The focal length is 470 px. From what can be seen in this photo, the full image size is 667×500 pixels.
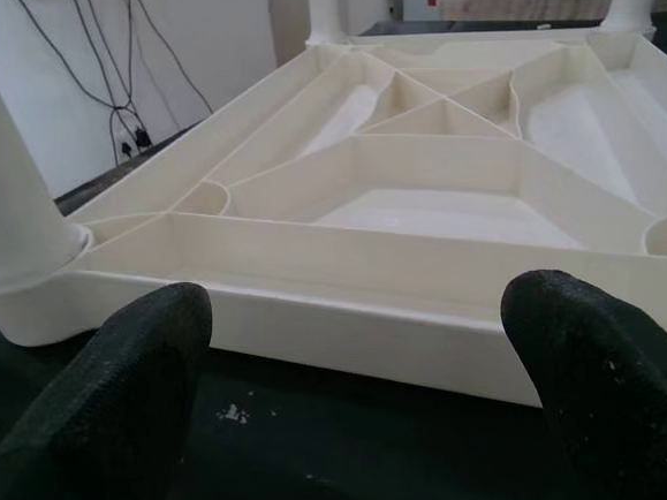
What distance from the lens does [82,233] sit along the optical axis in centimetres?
21.9

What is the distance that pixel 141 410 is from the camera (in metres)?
0.067

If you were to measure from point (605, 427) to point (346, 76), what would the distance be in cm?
47.1

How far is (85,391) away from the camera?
6.1cm

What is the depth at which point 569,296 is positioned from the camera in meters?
0.082

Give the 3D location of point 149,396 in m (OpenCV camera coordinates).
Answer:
(-0.027, 0.022, 0.069)

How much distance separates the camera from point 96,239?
0.220m

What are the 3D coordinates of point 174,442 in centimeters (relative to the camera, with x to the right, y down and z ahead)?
(-2.6, 3.2, 7.7)

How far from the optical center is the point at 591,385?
72 millimetres

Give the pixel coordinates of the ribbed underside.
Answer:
(437, 172)

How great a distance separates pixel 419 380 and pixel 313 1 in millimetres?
509

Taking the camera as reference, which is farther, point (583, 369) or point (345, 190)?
point (345, 190)

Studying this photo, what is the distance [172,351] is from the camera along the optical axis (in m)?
0.077

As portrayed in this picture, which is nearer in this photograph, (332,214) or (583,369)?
(583,369)

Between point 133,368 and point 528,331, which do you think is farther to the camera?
point 528,331

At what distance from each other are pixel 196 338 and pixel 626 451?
72mm

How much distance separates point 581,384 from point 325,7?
1.825ft

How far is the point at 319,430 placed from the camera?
0.522ft
